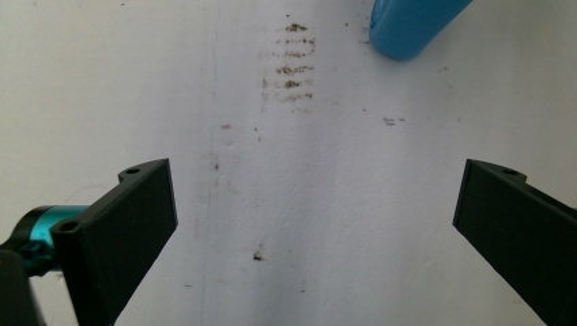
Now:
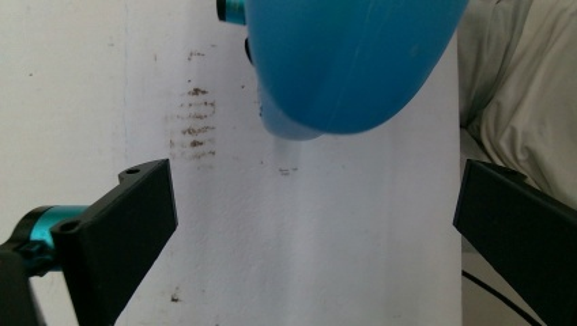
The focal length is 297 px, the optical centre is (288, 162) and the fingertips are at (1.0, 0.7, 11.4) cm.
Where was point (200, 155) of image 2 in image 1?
[295, 97]
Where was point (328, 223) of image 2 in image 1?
[438, 184]
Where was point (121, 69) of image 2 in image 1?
[215, 3]
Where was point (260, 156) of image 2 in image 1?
[363, 103]
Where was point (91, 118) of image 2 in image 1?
[180, 52]
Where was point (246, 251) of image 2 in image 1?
[341, 210]
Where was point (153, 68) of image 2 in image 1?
[249, 2]
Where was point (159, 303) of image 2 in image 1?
[240, 260]
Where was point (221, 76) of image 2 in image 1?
[323, 12]
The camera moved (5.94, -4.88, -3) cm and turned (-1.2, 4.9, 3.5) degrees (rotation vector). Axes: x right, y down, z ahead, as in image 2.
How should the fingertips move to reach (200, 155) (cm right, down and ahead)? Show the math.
In image 1: (295, 97)
Lens distortion: small
With the camera's turn undone = (295, 97) rotated by (1.2, -4.9, -3.5) degrees = (265, 91)
Parallax in x = 265 - 200 = 65 px
Pixels from centre = 265 - 288 = -23 px
Depth = (focal length · move right - pixels from centre · move ahead) / parallax = (297 · 5.94 - (-23) · (-3)) / 65 = (1764.18 - 69) / 65 = 1695.18 / 65 = 26.1 cm
Right of the camera = (x - centre x) · depth / focal length = (200 - 288) · 26.1 / 297 = -7.7 cm
Down from the camera = (y - centre y) · depth / focal length = (155 - 162) · 26.1 / 297 = -0.6 cm
From the fingertips = (right, down, depth) - fingertips = (-7.7, -0.6, 26.1) - (1.0, 0.7, 11.4) = (-8.7, -1.3, 14.7) cm
Between the fingers? no
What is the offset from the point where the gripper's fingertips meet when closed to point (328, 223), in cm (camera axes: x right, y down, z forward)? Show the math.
In image 1: (438, 184)
Lens distortion: small
With the camera's turn undone = (438, 184) rotated by (1.2, -4.9, -3.5) degrees = (408, 169)
Parallax in x = 408 - 328 = 80 px
Pixels from centre = 408 - 288 = 120 px
Depth = (focal length · move right - pixels from centre · move ahead) / parallax = (297 · 5.94 - 120 · (-3)) / 80 = (1764.18 - (-360)) / 80 = 2124.18 / 80 = 26.6 cm
Right of the camera = (x - centre x) · depth / focal length = (328 - 288) · 26.6 / 297 = 3.6 cm
Down from the camera = (y - centre y) · depth / focal length = (223 - 162) · 26.6 / 297 = 5.5 cm
From the fingertips = (right, down, depth) - fingertips = (3.6, 5.5, 26.6) - (1.0, 0.7, 11.4) = (2.6, 4.8, 15.2) cm
Between the fingers? no
